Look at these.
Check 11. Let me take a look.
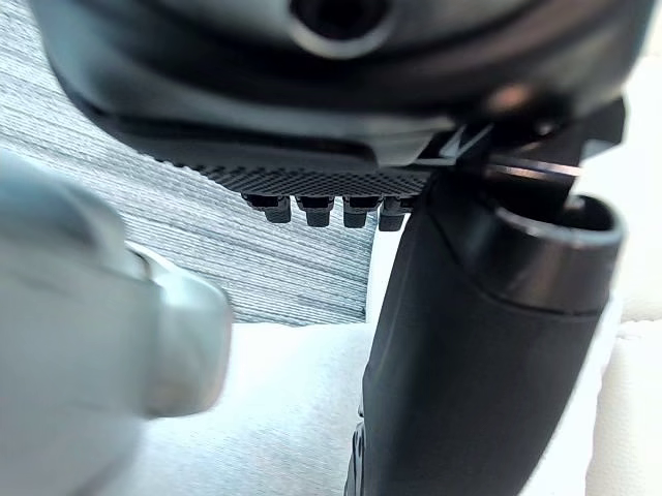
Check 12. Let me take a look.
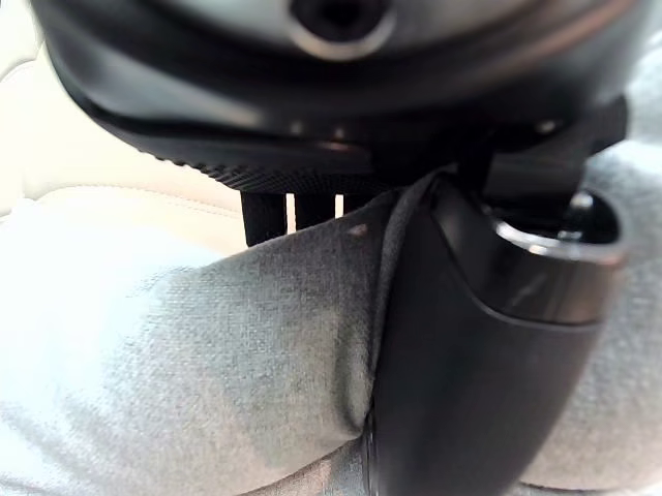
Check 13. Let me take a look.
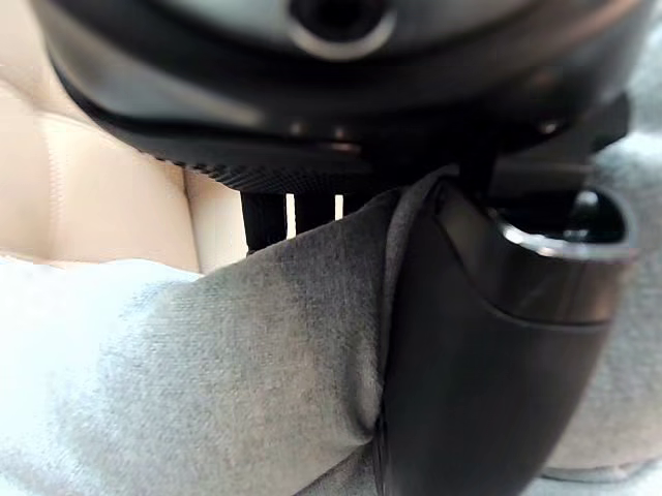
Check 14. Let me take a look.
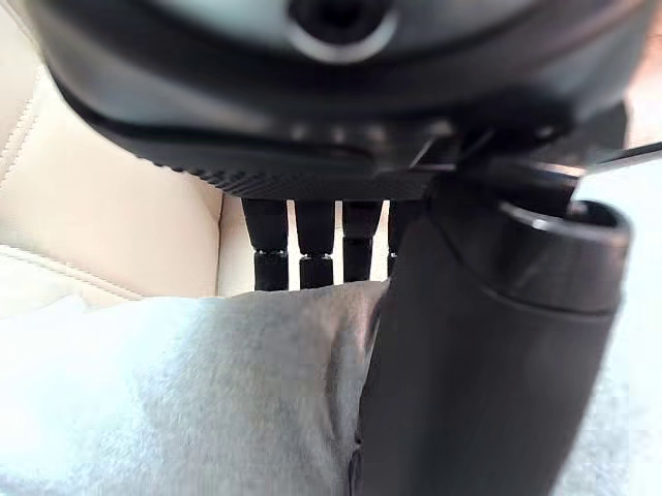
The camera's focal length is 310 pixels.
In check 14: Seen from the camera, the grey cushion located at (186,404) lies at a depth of 8 centimeters.
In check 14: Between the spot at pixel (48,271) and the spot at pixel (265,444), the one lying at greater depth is the spot at pixel (48,271).
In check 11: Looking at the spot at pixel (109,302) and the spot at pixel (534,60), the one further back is the spot at pixel (109,302).
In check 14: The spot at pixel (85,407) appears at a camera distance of 8 centimeters.
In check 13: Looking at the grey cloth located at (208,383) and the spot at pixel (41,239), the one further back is the spot at pixel (41,239).
